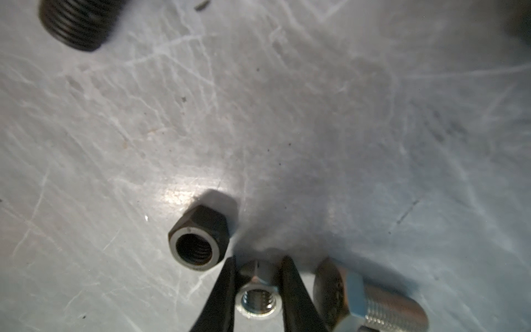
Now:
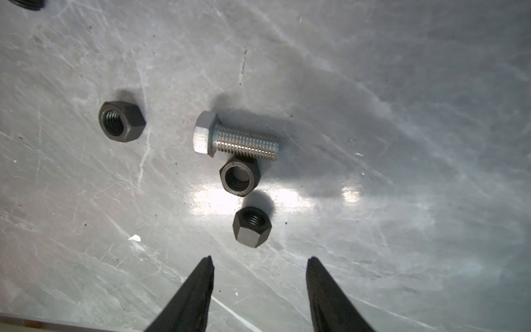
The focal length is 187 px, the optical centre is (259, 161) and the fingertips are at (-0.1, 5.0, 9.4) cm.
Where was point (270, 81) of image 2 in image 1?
[430, 240]
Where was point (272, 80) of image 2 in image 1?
[433, 240]
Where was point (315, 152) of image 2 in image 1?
[444, 317]
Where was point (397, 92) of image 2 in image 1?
out of view
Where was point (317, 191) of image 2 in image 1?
out of view
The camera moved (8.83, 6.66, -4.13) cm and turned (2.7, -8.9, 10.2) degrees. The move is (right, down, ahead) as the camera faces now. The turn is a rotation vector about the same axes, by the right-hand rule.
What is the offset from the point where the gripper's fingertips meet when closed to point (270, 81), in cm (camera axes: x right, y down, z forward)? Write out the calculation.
Same point in image 1: (430, 240)
Lens distortion: small
With the camera's turn undone = (430, 240) rotated by (-2.7, 8.9, -10.2) degrees = (513, 225)
Disparity in x = 513 - 270 = 243 px
Pixels from centre = 513 - 259 = 254 px
Depth = (focal length * move right - pixels from centre * move ahead) / disparity = (187 * 8.83 - 254 * (-4.13)) / 243 = (1651.21 - (-1049.02)) / 243 = 2700.23 / 243 = 11.1 cm
Right of the camera ≈ 0.6 cm
Down from the camera ≈ -4.5 cm
Offset = (right, down, depth) - fingertips = (0.6, -4.5, 11.1) - (-0.1, 5.0, 9.4) = (0.7, -9.5, 1.7) cm
Would the fingertips close on that exact spot? no
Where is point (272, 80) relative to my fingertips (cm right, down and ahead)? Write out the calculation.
Same point in image 1: (433, 240)
Lens distortion: small
With the camera's turn undone = (433, 240) rotated by (-2.7, 8.9, -10.2) degrees = (517, 225)
Disparity in x = 517 - 272 = 245 px
Pixels from centre = 517 - 259 = 258 px
Depth = (focal length * move right - pixels from centre * move ahead) / disparity = (187 * 8.83 - 258 * (-4.13)) / 245 = (1651.21 - (-1065.54)) / 245 = 2716.75 / 245 = 11.1 cm
Right of the camera ≈ 0.7 cm
Down from the camera ≈ -4.5 cm
Offset = (right, down, depth) - fingertips = (0.7, -4.5, 11.1) - (-0.1, 5.0, 9.4) = (0.8, -9.5, 1.7) cm
Would the fingertips close on that exact spot? no
